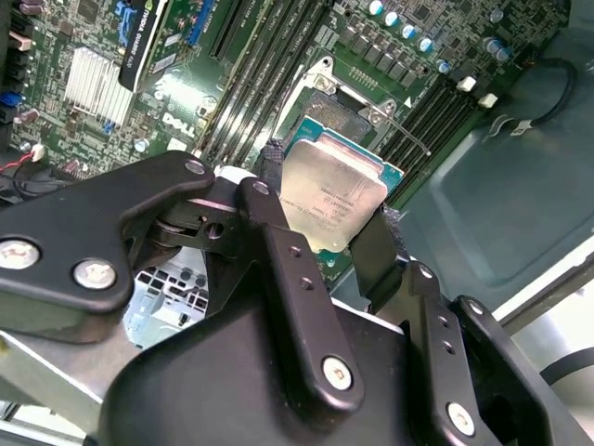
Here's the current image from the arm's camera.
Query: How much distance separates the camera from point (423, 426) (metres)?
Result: Point (423, 426) sits about 0.07m away.
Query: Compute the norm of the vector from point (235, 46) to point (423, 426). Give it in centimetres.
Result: My estimate is 25cm.
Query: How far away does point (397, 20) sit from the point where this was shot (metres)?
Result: Around 0.24m.
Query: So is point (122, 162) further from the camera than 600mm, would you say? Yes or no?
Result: no
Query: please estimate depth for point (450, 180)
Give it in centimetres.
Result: Approximately 28cm.
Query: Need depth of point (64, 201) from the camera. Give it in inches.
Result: 3in.
